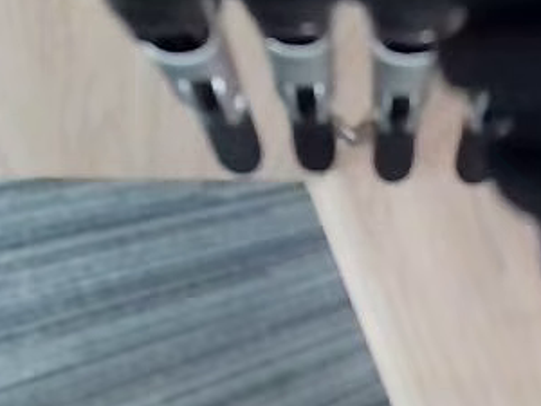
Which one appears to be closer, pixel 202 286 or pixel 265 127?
pixel 265 127

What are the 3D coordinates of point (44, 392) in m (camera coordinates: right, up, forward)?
(-0.207, -0.179, 0.550)

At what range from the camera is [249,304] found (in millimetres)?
618

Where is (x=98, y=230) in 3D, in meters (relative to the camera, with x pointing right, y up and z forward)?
(-0.170, -0.031, 0.614)

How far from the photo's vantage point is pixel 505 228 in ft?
2.137

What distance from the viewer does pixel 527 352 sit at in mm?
598

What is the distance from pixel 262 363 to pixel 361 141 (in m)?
0.261

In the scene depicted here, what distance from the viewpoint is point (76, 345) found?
0.570 meters

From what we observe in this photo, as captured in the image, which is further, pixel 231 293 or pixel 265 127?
pixel 231 293

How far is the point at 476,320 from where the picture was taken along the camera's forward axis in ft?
1.969

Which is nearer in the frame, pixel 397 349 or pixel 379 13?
pixel 379 13

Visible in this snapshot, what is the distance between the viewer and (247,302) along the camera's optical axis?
61.8 centimetres

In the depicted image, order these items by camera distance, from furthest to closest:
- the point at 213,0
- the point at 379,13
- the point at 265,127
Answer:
the point at 265,127 → the point at 213,0 → the point at 379,13

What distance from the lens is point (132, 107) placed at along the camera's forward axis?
1.483ft

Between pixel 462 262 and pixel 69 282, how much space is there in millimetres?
420

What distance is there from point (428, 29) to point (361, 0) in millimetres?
11

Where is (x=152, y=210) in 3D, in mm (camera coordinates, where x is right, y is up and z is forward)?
(-122, -10, 633)

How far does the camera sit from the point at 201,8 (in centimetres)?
10.3

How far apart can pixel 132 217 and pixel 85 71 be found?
0.244 meters

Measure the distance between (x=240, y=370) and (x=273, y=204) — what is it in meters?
0.196

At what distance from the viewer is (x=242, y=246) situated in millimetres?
641

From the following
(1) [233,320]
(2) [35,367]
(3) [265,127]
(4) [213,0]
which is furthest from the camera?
(1) [233,320]

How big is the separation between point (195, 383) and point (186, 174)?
21.3 cm
